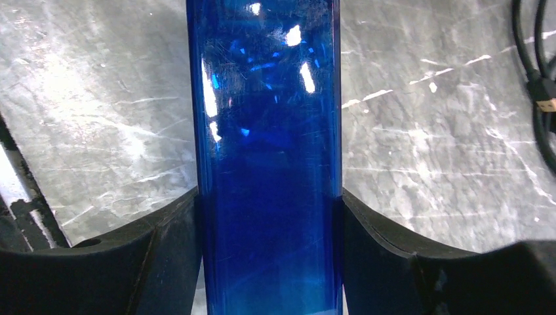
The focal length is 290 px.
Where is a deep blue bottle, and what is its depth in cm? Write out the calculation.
Pixel: (265, 42)
Opposite edges: (197, 158), (340, 156)
Span in the image = √((340 - 197)² + (158 - 156)²) = 143 px
Real span ≈ 5.8 cm
Distance from the camera = focal length · real span / span in the image = 290 · 5.8 / 143 = 11.8 cm
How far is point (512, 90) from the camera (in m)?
0.238
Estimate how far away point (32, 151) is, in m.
0.140
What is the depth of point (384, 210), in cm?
21.0
